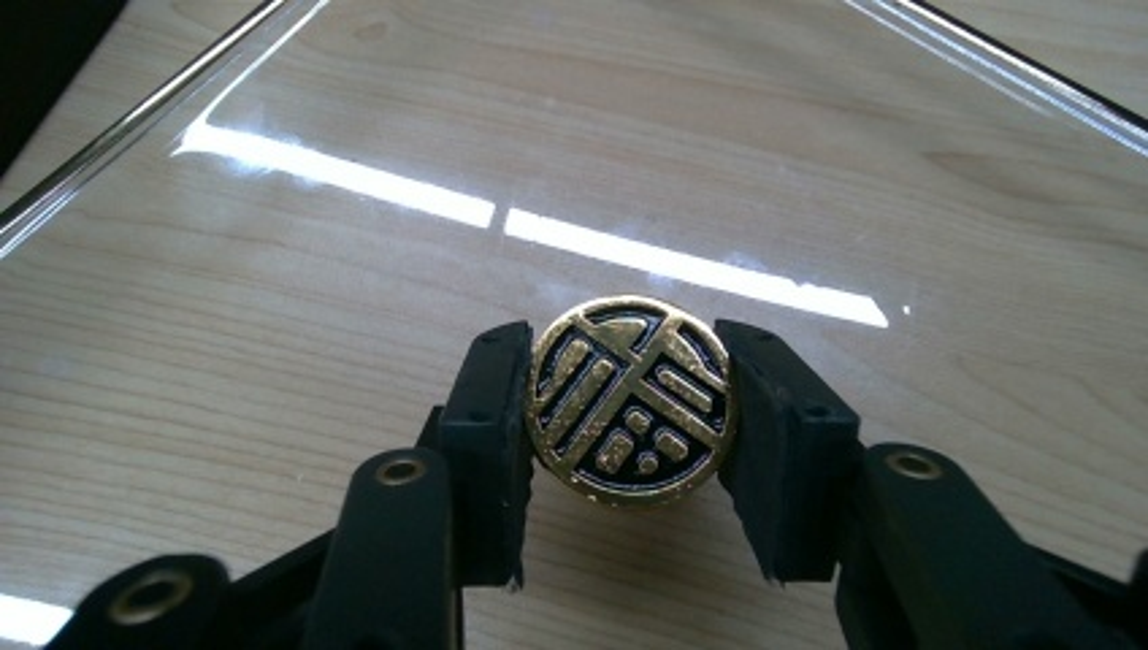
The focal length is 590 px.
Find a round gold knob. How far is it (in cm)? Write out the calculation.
Pixel: (626, 385)
Endpoints: (629, 296), (629, 505)
Size in pixels = 505 - 296 = 209 px
Real size ~ 3.0 cm
Depth = focal length * real size / size in pixels = 590 * 3.0 / 209 = 8.5 cm
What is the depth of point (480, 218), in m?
0.148
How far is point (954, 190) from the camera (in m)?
0.150
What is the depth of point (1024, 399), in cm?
13.1
